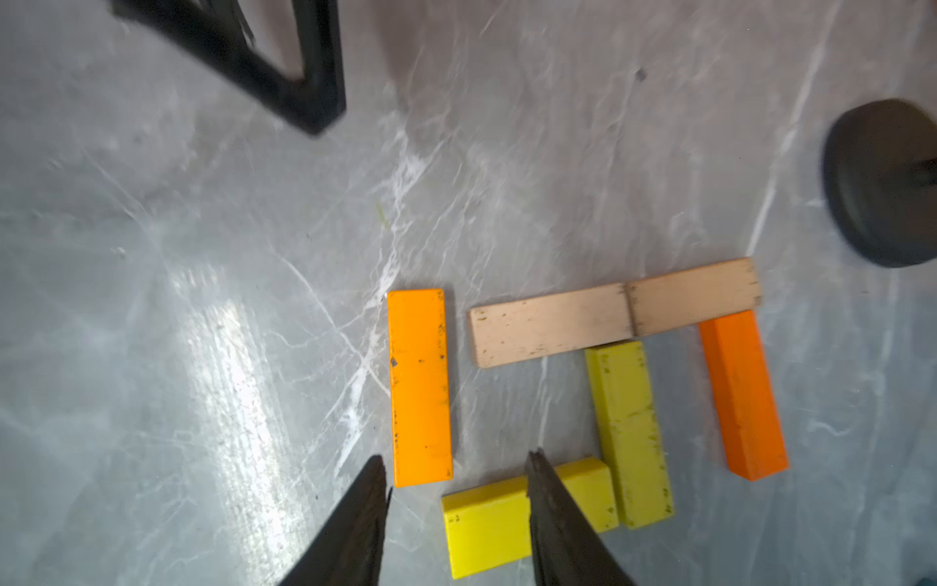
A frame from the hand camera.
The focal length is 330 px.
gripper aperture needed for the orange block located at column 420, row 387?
2.9 cm
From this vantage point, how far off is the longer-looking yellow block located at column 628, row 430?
17.9 cm
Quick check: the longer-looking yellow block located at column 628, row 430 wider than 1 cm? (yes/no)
yes
